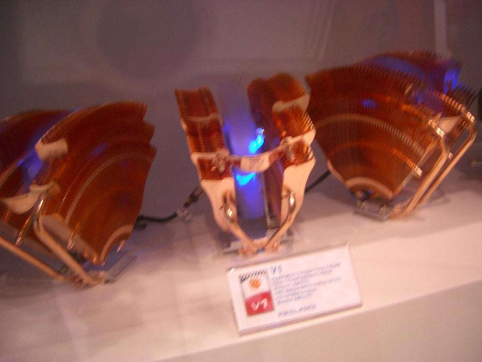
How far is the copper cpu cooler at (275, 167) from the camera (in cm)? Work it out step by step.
Opposite edges: (248, 85), (277, 249)
True span ≈ 13.9 cm
Apparent span = √((277 − 248)² + (249 − 85)²) = 167 px
Focal length ≈ 490 px
Distance = focal length × true span / apparent span = 490 × 13.9 / 167 = 40.8 cm
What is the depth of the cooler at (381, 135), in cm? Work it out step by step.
Opposite edges: (315, 134), (476, 134)
True span ≈ 14.5 cm
Apparent span = 476 − 315 = 161 px
Distance = focal length × true span / apparent span = 490 × 14.5 / 161 = 44.1 cm
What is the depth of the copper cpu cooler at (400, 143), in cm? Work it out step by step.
Opposite edges: (315, 134), (476, 133)
True span ≈ 14.5 cm
Apparent span = √((476 − 315)² + (134 − 133)²) = 161 px
Distance = focal length × true span / apparent span = 490 × 14.5 / 161 = 44.1 cm
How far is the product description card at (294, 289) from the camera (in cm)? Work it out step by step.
Opposite edges: (231, 302), (356, 274)
True span ≈ 9.2 cm
Apparent span = √((356 − 231)² + (302 − 274)²) = 128 px
Distance = focal length × true span / apparent span = 490 × 9.2 / 128 = 35.2 cm
